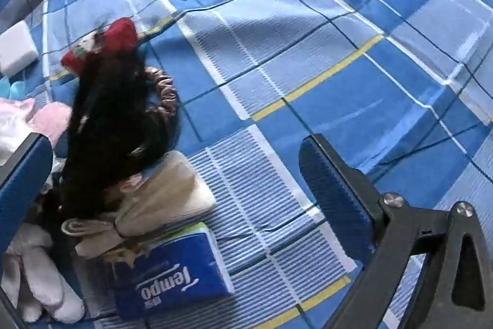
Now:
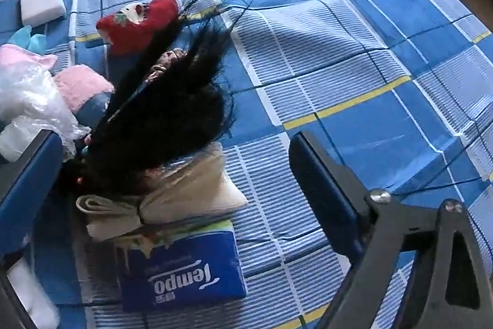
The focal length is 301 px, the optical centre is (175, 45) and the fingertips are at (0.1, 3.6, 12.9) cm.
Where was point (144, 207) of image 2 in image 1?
[118, 222]
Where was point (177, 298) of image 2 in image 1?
[164, 302]
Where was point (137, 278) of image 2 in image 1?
[126, 288]
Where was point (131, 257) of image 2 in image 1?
[118, 270]
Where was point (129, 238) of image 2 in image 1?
[114, 253]
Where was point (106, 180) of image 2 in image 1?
[83, 203]
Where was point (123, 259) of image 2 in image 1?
[112, 273]
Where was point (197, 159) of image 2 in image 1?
[160, 169]
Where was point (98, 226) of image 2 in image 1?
[84, 245]
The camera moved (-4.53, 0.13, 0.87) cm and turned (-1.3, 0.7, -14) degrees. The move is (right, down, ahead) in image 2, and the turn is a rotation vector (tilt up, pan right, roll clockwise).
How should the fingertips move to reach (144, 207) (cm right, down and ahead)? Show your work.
Match in image 1: (118, 222)
Lens distortion: too large to triangulate
Depth ≈ 15.8 cm
Right of the camera ≈ -1.8 cm
Down from the camera ≈ 9.5 cm
Offset = (right, down, depth) − fingertips = (-1.8, 9.5, 15.8) − (0.1, 3.6, 12.9) = (-1.9, 5.9, 2.9) cm
Is that point where the fingertips would close? no
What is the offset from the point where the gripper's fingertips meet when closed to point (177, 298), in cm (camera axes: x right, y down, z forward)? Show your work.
Match in image 1: (164, 302)
Lens distortion: too large to triangulate
Depth ≈ 12.3 cm
Right of the camera ≈ 0.1 cm
Down from the camera ≈ 14.0 cm
Offset = (right, down, depth) − fingertips = (0.1, 14.0, 12.3) − (0.1, 3.6, 12.9) = (0.0, 10.4, -0.6) cm
Is that point where the fingertips would close? no
